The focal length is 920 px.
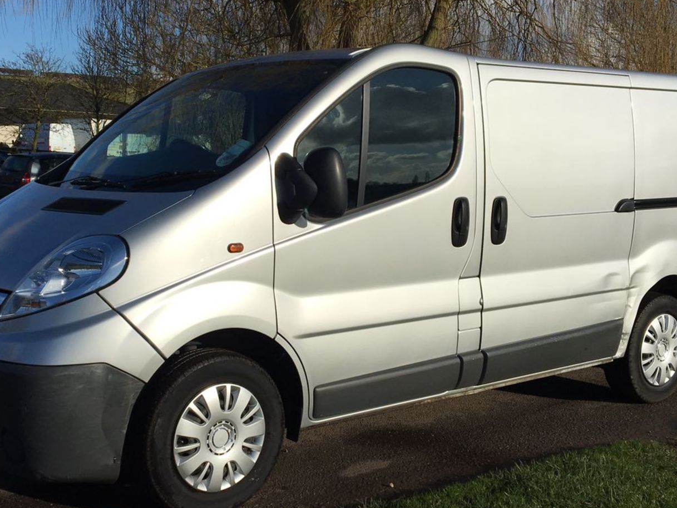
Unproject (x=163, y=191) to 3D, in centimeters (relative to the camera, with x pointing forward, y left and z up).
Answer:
(431, 83, 30)

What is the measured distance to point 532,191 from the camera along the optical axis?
17.8ft

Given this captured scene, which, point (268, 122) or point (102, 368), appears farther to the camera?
point (268, 122)

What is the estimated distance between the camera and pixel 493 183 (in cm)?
522

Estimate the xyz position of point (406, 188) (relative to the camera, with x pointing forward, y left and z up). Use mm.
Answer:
(4841, -354, 344)

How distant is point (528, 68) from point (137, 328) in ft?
9.81

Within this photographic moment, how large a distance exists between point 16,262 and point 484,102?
8.94ft

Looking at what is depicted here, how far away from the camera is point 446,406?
6.44 m

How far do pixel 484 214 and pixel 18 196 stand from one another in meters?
2.56

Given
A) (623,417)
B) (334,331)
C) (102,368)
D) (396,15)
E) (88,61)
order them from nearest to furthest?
(102,368) → (334,331) → (623,417) → (396,15) → (88,61)

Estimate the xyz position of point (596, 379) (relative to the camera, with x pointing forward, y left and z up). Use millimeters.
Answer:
(7357, -2026, -989)

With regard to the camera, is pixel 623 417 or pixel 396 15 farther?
pixel 396 15

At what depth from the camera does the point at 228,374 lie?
4.15 meters

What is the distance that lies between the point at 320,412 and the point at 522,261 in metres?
1.61

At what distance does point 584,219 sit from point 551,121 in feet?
2.14

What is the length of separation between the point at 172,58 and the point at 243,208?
281 inches

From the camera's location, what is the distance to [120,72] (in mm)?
15369

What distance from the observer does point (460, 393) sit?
525cm

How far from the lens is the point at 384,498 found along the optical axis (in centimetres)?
460

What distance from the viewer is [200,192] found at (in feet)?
13.7

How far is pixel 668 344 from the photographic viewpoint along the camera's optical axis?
6.59 meters

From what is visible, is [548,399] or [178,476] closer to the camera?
[178,476]

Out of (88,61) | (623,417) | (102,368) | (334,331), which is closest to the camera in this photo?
(102,368)
